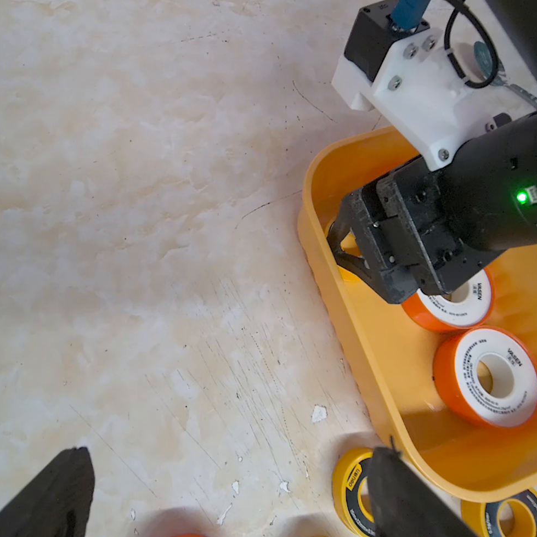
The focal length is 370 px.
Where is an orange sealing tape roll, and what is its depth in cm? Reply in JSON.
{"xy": [445, 314], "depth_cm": 28.7}
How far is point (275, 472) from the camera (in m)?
0.270
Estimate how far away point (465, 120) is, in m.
0.198
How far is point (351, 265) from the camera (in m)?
0.258
